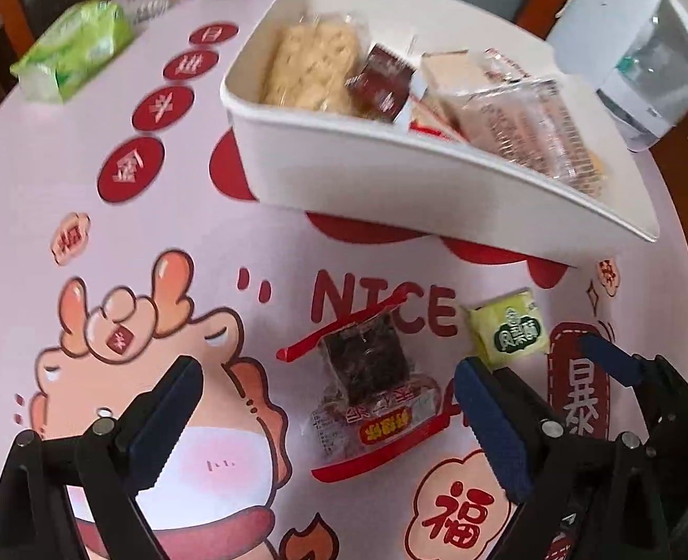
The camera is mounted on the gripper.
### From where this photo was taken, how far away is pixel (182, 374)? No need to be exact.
4 inches, roughly.

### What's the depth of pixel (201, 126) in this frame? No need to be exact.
The depth is 8 inches.

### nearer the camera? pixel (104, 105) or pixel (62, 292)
Looks like pixel (62, 292).

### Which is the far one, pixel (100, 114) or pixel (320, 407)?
Probably pixel (100, 114).

